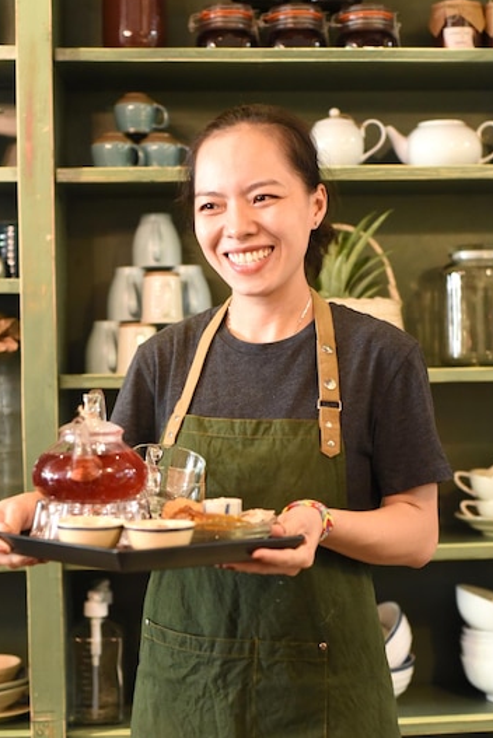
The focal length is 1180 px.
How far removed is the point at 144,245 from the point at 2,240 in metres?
0.32

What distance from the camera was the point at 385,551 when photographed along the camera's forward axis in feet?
4.87

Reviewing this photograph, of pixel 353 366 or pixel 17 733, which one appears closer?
pixel 353 366

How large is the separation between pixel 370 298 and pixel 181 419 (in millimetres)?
1122

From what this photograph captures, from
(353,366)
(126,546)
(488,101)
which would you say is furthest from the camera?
(488,101)

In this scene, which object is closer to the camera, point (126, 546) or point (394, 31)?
point (126, 546)

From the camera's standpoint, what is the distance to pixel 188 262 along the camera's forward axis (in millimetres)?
2849

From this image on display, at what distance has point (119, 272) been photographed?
2711mm

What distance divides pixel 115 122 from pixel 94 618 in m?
1.15

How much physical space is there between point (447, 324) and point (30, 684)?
124cm

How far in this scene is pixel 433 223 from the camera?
115 inches

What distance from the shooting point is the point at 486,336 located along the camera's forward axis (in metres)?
2.74

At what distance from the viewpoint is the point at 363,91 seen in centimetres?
291

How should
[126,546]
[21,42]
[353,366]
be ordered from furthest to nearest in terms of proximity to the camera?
[21,42] → [353,366] → [126,546]

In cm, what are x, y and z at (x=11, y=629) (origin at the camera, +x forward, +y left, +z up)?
(288, 57, -63)

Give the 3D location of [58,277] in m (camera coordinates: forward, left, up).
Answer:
(2.59, 0.41, 0.20)

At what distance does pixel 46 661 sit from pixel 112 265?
96cm

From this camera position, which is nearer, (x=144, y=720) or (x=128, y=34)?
(x=144, y=720)

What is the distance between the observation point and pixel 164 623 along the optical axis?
1613 millimetres

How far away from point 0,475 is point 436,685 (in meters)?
1.17

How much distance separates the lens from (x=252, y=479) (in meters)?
1.65

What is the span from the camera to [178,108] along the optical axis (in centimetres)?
289

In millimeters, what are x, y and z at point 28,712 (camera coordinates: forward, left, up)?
(2641, 484, -763)
